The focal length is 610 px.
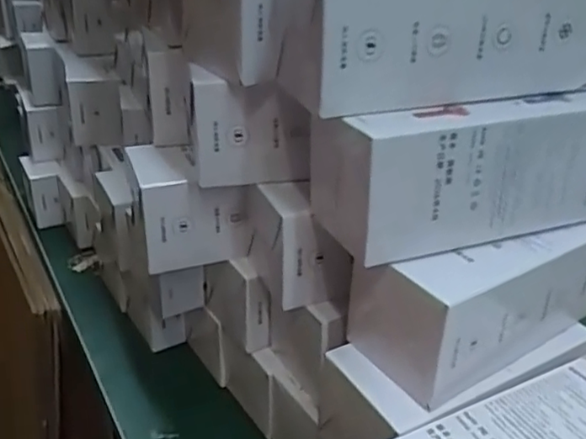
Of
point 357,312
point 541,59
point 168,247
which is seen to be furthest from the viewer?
point 168,247

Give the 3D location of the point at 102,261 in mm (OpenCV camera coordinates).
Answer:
(-214, 48, 696)

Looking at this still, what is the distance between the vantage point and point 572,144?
1.101ft

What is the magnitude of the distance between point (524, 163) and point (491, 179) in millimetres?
23

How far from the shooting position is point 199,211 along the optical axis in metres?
0.426

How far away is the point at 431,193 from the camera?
0.311 meters

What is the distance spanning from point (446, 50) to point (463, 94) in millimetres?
27

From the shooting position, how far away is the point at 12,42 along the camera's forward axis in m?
0.998

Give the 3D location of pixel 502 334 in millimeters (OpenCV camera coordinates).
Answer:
(116, 64, 336)

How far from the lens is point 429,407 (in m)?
0.328

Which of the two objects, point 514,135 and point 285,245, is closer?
point 514,135

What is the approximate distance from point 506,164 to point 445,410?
137 millimetres

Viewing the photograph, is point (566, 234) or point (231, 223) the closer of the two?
point (566, 234)

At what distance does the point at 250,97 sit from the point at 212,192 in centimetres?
7.4

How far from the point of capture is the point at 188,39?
425 millimetres

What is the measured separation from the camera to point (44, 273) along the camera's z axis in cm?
70.8

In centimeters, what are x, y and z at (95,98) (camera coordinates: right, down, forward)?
(-19.1, -11.7, 60.0)

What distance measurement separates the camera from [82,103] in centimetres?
60.7

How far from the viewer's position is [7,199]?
2.817 ft

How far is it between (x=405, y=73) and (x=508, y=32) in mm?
62

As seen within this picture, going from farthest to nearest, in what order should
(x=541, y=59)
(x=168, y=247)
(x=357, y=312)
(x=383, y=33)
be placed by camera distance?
(x=168, y=247) → (x=357, y=312) → (x=541, y=59) → (x=383, y=33)

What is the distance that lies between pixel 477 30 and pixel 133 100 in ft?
1.091

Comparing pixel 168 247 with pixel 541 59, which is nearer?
pixel 541 59
